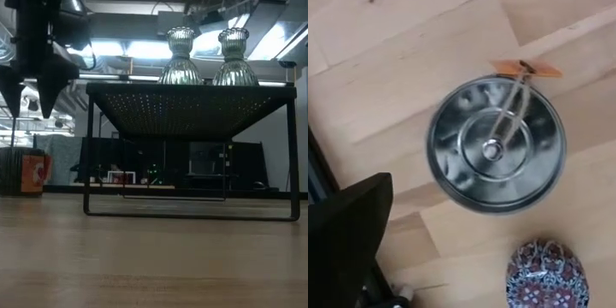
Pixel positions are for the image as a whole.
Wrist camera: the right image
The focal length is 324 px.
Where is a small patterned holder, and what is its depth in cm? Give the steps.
Pixel: (547, 271)
Edge pixels: (506, 273), (583, 273)
Apparent size = 583 - 506 = 77 px
Physical size ≈ 5.7 cm
Distance = focal length · physical size / apparent size = 324 · 5.7 / 77 = 24.0 cm
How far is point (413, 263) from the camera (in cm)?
29.4
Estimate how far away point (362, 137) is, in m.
0.28
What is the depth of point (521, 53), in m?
0.25
